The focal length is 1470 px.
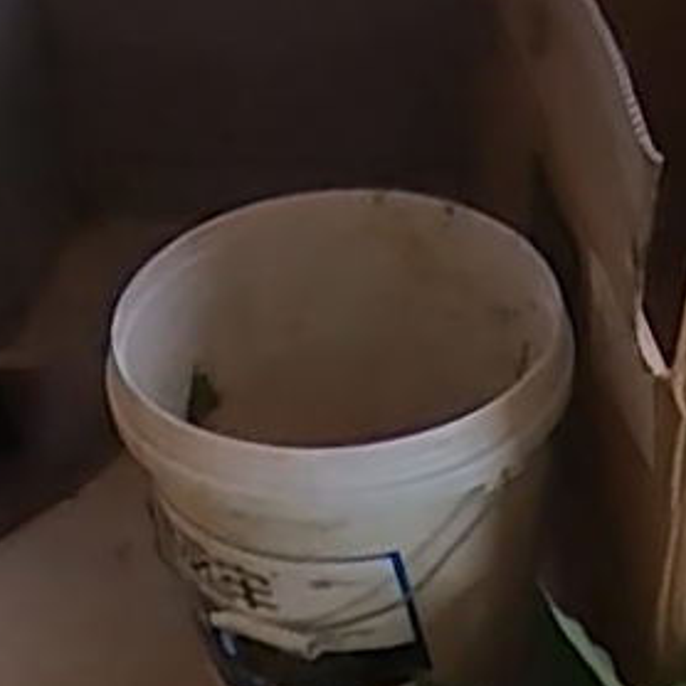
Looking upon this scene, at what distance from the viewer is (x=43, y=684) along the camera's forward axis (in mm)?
947

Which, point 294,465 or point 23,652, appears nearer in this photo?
point 294,465

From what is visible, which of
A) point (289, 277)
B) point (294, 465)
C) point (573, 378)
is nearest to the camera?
point (294, 465)

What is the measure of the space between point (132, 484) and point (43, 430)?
0.306 ft

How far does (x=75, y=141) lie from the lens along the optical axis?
1191 millimetres

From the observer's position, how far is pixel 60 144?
3.895 ft

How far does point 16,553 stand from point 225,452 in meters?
0.354

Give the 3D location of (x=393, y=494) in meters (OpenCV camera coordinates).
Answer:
(0.026, 0.078, 0.748)

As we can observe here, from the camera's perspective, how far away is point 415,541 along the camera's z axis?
771mm

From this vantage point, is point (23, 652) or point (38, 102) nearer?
point (23, 652)

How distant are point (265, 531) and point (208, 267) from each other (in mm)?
192

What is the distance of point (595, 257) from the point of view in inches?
31.16

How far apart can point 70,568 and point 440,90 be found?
19.80 inches

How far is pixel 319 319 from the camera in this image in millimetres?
941

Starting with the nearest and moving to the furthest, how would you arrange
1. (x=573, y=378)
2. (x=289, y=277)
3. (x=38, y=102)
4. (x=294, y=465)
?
(x=294, y=465) < (x=573, y=378) < (x=289, y=277) < (x=38, y=102)

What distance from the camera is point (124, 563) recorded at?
101.6 cm

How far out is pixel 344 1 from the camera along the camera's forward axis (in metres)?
1.188

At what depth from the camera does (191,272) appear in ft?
2.912

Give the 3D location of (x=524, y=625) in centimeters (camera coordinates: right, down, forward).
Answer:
(11.0, 17.1, 88.0)

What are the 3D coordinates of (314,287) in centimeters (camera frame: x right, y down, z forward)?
(-1.8, -3.4, 92.6)

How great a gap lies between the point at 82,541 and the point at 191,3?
1.418 feet

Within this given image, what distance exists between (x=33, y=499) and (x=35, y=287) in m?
0.262
